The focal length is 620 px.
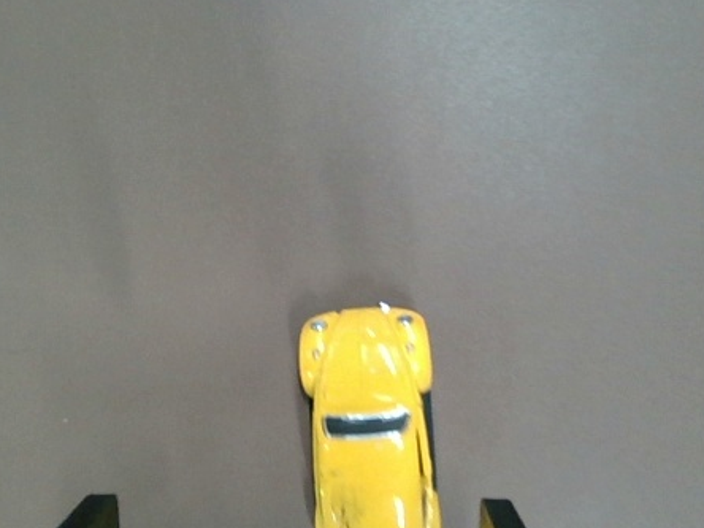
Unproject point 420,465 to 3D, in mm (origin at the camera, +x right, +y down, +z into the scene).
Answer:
(23, 67, 202)

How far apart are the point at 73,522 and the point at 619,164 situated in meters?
0.206

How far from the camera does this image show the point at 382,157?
229 mm

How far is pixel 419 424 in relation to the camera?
0.660ft

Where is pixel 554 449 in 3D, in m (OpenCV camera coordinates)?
(0.075, 0.069, 0.227)

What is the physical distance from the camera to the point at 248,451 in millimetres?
232

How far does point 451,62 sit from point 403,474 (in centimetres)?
14.6

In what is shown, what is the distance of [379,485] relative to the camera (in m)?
0.195

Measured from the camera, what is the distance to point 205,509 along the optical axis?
233 mm

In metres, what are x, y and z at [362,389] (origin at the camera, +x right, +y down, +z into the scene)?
(0.003, 0.041, 0.198)

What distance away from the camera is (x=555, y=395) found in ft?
0.743

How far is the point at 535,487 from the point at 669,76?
0.158m

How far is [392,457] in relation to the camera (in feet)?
0.640

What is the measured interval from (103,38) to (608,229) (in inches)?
7.90

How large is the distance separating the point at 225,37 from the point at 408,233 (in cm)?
10.0

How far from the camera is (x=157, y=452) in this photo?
234 millimetres

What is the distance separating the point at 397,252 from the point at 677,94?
11.6 centimetres

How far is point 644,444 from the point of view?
225mm
